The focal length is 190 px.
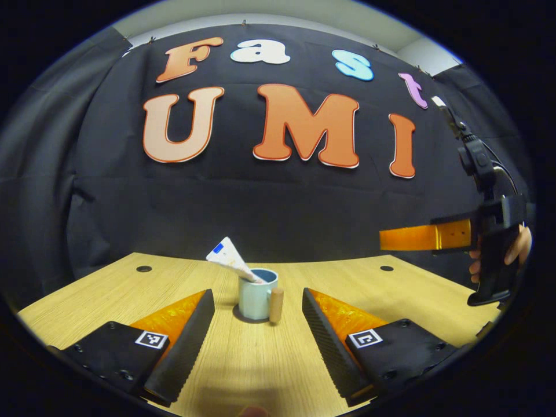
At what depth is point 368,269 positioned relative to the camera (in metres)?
0.619

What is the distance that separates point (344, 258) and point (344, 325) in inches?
27.05

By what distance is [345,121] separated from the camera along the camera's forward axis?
0.597 meters

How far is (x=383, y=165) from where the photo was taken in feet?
2.149

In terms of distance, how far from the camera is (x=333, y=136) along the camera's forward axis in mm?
606

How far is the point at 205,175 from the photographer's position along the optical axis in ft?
1.924

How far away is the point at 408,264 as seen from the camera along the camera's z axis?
645 mm

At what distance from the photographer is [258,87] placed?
1.782 ft

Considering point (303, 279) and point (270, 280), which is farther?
point (303, 279)

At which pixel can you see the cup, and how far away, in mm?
[256, 298], 317 mm

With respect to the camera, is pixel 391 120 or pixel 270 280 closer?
pixel 270 280

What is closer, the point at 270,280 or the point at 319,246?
the point at 270,280

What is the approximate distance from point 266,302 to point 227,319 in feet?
0.328

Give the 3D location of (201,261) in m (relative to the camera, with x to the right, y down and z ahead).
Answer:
(-0.286, 0.229, 0.634)

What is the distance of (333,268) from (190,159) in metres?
0.685

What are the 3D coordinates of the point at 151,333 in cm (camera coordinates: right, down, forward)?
(-6.4, 7.6, 5.8)

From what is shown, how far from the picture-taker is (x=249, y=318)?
33.0 cm

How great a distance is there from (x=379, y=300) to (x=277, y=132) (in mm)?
664
